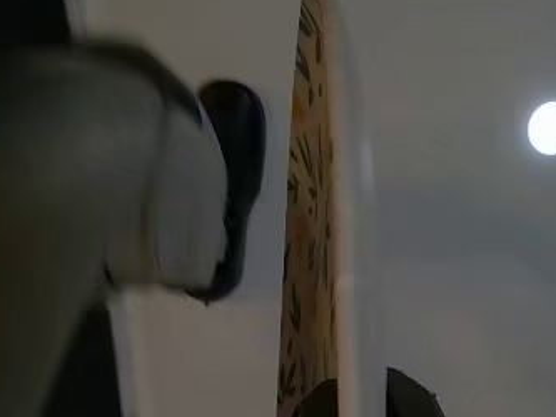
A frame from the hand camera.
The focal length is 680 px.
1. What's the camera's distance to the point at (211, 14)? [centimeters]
About 59.8 centimetres
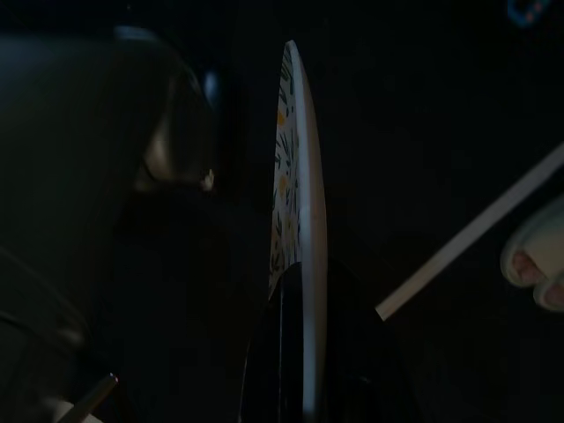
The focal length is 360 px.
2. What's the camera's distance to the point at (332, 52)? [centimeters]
About 54.2 centimetres
